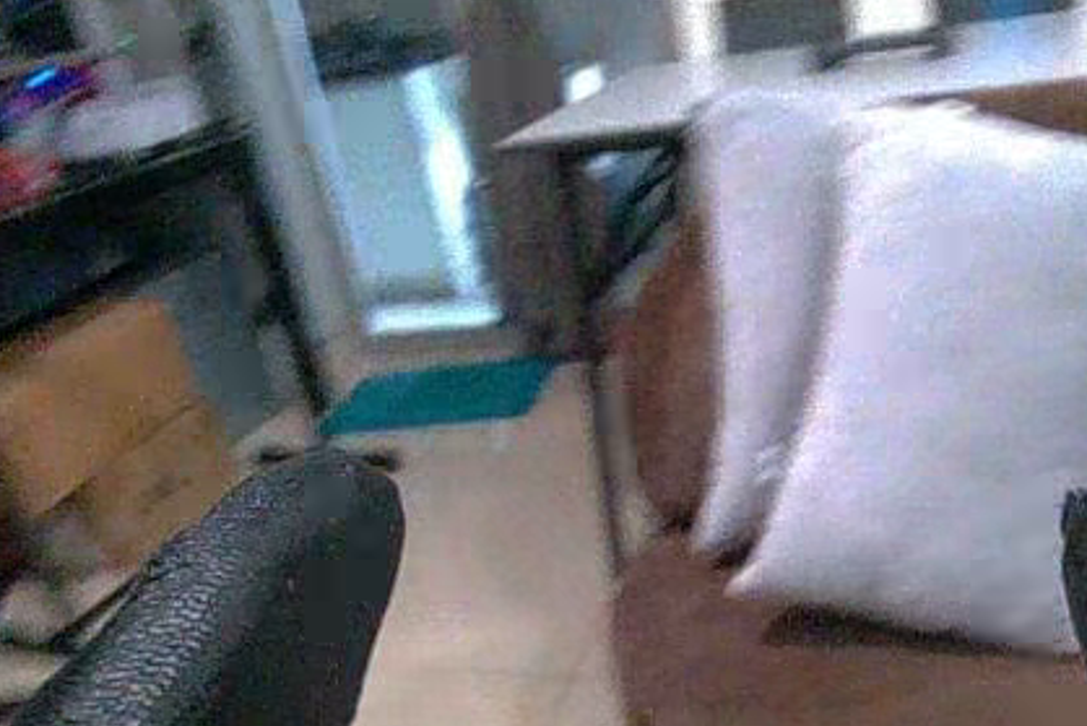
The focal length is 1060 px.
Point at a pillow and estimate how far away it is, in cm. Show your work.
Location: (997, 240)
Edges: (905, 626), (1024, 125)
Apparent span = sqrt((1024 - 905)^2 + (626 - 125)^2) = 515 px
Actual span: about 40.8 cm
Depth = focal length * actual span / apparent span = 1060 * 40.8 / 515 = 84.0 cm
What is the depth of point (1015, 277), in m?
0.796
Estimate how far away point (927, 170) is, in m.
0.832
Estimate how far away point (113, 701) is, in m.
0.062
